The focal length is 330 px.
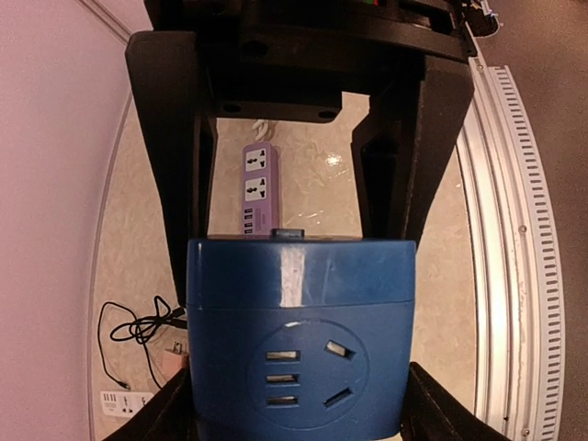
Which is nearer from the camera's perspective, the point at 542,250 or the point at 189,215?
the point at 189,215

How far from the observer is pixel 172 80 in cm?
7.3

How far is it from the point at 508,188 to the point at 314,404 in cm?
43.1

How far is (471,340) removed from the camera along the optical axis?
1.145ft

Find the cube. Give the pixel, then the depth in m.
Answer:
[298,340], 0.071 m

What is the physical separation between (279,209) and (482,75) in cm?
40.0

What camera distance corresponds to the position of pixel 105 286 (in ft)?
1.91

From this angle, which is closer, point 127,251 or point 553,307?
point 553,307

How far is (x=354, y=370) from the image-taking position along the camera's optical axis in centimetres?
7.3

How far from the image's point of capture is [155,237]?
1.853ft

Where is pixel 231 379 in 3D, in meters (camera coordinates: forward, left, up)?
(0.070, 0.015, -0.038)

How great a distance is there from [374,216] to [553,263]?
381 mm

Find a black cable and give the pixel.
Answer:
[138,326]

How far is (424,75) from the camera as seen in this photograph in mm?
80

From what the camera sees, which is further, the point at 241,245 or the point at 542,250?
the point at 542,250

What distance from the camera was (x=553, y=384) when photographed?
287 millimetres

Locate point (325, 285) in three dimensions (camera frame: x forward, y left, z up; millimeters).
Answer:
(73, -7, -15)

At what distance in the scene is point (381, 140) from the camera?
0.11 meters

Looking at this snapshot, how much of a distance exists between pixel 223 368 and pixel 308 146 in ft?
1.52
